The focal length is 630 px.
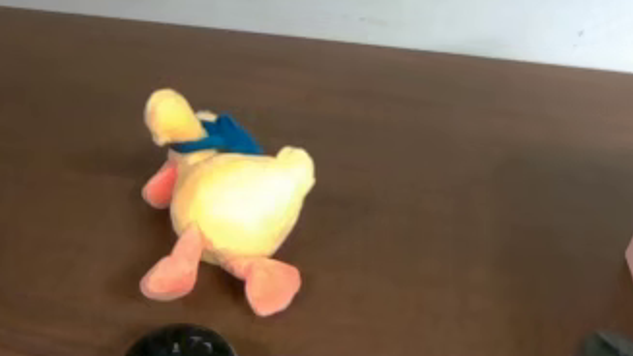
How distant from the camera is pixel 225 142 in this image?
1.158 ft

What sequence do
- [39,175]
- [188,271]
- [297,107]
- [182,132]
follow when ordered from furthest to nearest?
[297,107], [39,175], [182,132], [188,271]

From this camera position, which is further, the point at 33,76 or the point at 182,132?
the point at 33,76

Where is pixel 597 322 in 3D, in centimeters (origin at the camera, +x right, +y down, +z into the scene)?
(14.5, 7.5, 33.9)

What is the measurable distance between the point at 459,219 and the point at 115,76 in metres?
0.31

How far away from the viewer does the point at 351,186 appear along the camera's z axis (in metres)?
0.42

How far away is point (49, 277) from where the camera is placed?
1.101ft

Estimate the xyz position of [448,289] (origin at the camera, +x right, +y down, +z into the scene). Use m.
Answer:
(0.071, 0.060, 0.351)

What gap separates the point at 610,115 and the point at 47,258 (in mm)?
441

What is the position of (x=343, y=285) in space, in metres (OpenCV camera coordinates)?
(0.014, 0.058, 0.348)

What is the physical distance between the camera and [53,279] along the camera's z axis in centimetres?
33.5

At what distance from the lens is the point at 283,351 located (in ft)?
1.01

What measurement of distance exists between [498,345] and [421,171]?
150 millimetres

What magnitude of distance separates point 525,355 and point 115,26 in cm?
48.9

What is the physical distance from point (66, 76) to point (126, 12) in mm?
138

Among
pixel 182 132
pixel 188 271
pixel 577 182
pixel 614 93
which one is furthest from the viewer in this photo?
pixel 614 93

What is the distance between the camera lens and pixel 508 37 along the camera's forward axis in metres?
0.59

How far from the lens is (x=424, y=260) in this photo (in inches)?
14.52

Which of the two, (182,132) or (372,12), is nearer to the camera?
(182,132)

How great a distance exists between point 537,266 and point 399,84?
22.6 cm

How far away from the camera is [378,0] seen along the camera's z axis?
0.59m

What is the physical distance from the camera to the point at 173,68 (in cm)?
54.6

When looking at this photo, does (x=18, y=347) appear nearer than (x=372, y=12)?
Yes
